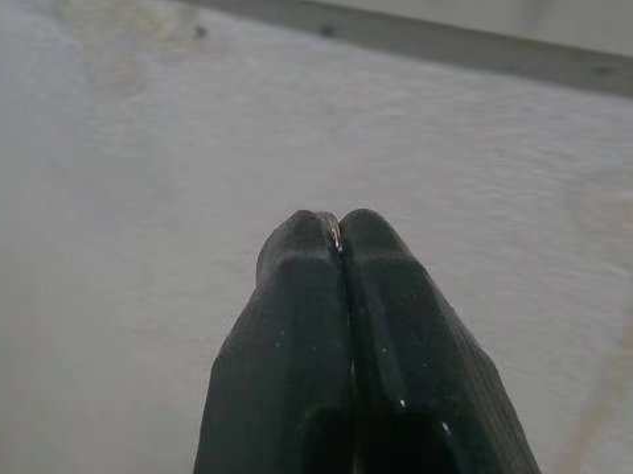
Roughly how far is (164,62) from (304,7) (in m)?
0.07

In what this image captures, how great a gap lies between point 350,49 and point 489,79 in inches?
1.78

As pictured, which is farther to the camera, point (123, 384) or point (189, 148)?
point (123, 384)

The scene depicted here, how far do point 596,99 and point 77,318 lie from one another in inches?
12.51

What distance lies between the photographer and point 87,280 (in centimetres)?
31.8

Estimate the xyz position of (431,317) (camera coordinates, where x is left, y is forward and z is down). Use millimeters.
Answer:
(-14, 68, 10)

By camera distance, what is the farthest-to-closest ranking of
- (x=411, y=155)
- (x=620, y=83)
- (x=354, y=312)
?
(x=411, y=155) > (x=620, y=83) > (x=354, y=312)

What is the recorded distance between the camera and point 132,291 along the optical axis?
299 millimetres

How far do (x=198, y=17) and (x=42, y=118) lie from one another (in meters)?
0.12

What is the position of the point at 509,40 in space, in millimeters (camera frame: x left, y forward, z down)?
(-54, 150, -56)

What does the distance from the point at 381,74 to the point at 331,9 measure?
0.03m

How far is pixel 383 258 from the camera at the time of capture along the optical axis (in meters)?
0.08

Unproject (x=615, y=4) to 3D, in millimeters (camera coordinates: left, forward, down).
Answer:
(-75, 134, -58)

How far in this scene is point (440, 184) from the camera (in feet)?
0.60

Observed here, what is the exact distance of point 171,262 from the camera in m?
0.27

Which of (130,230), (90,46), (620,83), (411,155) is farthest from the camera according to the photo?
(130,230)

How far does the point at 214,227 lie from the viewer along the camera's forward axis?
24.5 cm

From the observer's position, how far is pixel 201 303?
275 mm

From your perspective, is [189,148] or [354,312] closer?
[354,312]

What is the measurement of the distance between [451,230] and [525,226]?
0.96 inches

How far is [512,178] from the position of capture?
0.563 ft

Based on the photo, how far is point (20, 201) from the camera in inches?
12.33

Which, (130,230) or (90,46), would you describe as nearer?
(90,46)
